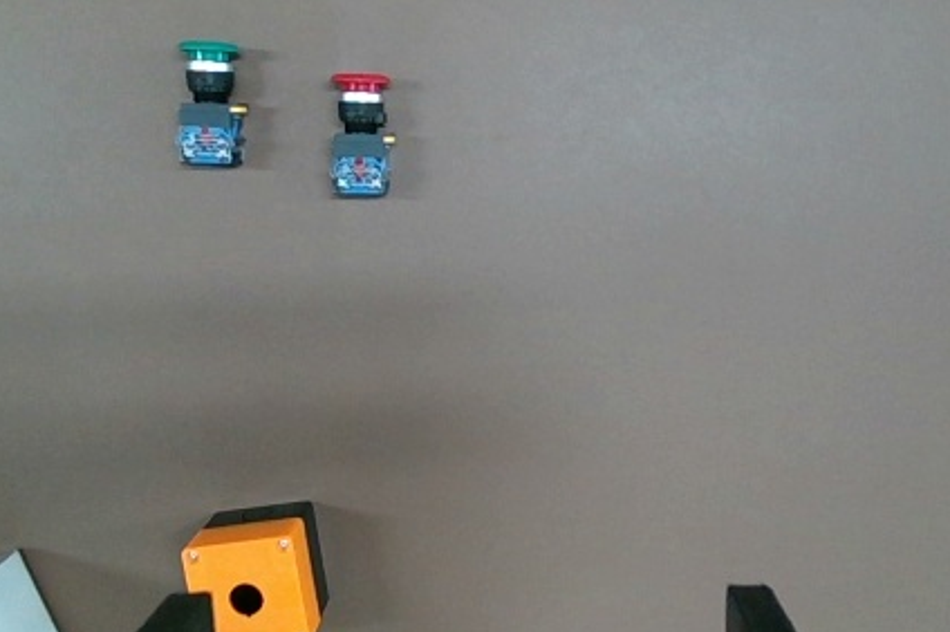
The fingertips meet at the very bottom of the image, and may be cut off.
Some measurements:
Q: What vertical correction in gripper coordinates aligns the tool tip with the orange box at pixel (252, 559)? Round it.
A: 16 centimeters down.
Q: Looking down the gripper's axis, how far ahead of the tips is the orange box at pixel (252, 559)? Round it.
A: Around 38 centimeters.
